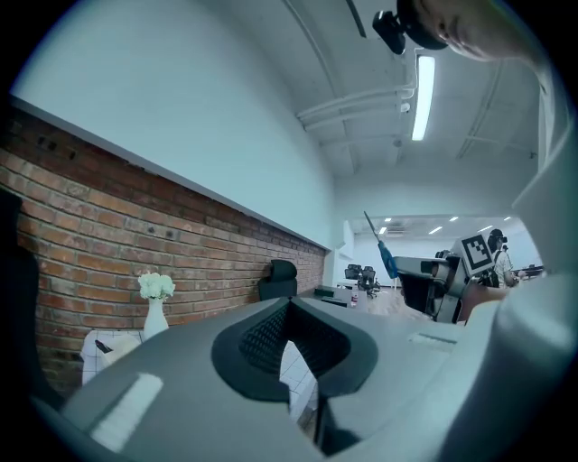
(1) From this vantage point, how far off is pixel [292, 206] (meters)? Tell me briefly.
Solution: About 1.22 m.
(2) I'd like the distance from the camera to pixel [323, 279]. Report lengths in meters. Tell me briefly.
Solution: It's roughly 2.58 m from the lens.
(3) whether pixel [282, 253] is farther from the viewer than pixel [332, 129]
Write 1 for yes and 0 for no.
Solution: 0
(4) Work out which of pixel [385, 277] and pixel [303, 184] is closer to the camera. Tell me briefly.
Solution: Pretty sure it's pixel [303, 184].
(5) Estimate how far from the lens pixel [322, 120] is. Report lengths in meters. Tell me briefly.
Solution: Approximately 1.44 m.
